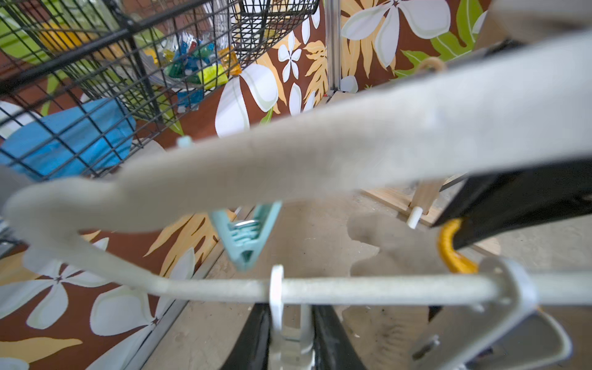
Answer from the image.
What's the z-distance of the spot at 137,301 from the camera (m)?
about 0.304 m
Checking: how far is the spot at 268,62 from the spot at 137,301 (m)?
about 0.439 m
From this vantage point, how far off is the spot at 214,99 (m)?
about 0.327 m
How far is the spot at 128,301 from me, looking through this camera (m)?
about 0.292 m
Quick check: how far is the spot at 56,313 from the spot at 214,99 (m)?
about 0.306 m
